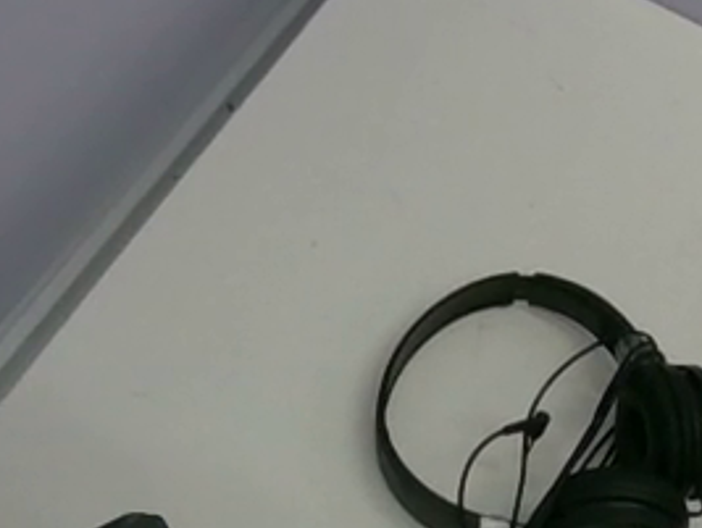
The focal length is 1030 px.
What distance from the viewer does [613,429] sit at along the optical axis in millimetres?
476

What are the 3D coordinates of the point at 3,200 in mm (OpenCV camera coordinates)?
(-159, -27, 517)

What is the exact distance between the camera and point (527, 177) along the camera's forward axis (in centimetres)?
60.7

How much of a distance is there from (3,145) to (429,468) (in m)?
0.241

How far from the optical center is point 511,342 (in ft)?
1.765

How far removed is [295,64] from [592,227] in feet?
0.651

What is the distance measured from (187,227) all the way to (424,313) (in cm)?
13.3

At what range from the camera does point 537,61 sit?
0.664 m

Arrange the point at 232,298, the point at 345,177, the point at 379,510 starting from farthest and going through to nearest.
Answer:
the point at 345,177
the point at 232,298
the point at 379,510

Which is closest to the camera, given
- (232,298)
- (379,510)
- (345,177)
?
(379,510)

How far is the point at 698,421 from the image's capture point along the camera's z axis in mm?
446

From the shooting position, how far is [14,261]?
53.9 centimetres

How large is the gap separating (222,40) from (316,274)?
18.9 centimetres

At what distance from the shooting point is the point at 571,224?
0.589m

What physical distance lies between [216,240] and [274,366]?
80mm

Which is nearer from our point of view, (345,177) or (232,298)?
(232,298)

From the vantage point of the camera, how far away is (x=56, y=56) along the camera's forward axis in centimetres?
51.2

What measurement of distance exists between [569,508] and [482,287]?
14.7 centimetres

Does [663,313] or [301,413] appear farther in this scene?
[663,313]

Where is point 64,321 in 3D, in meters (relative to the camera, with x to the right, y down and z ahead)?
(-0.139, 0.030, 0.533)

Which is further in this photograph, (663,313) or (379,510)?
(663,313)

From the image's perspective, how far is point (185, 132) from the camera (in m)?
0.619

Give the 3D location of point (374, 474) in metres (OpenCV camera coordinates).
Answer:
(0.011, 0.100, 0.486)
